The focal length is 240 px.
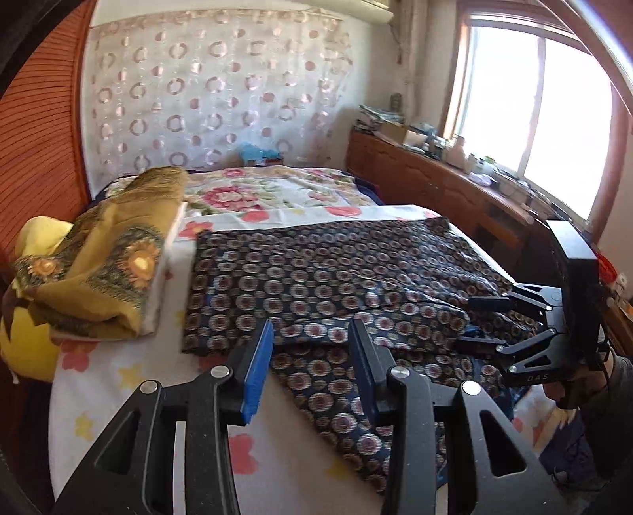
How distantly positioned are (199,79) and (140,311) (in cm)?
192.0

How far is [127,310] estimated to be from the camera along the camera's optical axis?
0.523 feet

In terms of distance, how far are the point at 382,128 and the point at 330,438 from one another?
6.969ft

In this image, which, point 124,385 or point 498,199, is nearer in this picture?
point 124,385

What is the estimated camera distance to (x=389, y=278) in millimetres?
280

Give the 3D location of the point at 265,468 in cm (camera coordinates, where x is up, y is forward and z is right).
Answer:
(-13.6, 12.4, -3.1)

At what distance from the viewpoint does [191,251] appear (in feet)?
0.958

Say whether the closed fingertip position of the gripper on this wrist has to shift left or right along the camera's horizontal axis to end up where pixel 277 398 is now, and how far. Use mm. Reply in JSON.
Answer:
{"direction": "left", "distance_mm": 25}

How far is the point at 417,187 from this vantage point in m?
1.559

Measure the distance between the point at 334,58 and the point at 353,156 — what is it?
0.963 m

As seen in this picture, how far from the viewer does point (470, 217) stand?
4.121 feet

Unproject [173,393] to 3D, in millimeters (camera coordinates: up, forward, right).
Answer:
(-43, 67, -47)

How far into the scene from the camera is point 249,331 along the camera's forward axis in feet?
0.600

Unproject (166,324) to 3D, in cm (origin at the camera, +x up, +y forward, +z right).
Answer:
(-5.4, 20.0, -13.7)

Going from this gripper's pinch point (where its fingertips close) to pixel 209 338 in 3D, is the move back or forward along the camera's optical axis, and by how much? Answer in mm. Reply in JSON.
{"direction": "forward", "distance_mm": 41}

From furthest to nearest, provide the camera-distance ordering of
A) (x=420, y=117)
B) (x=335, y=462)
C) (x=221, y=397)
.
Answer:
(x=420, y=117) → (x=335, y=462) → (x=221, y=397)

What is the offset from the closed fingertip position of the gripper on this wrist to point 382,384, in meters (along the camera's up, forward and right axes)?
(-0.004, -0.058, 0.024)

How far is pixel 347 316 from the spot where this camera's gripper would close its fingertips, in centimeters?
8.8

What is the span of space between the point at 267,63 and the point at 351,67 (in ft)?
2.472

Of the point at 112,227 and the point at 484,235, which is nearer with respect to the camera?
the point at 112,227

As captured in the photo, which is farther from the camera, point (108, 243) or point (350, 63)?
point (350, 63)

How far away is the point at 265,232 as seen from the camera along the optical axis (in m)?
0.300

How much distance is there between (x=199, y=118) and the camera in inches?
57.89

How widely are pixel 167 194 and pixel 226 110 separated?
172.7 cm

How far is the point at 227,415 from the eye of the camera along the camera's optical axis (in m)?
0.064

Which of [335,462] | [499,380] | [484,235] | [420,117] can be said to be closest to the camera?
[335,462]

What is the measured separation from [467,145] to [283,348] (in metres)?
2.052
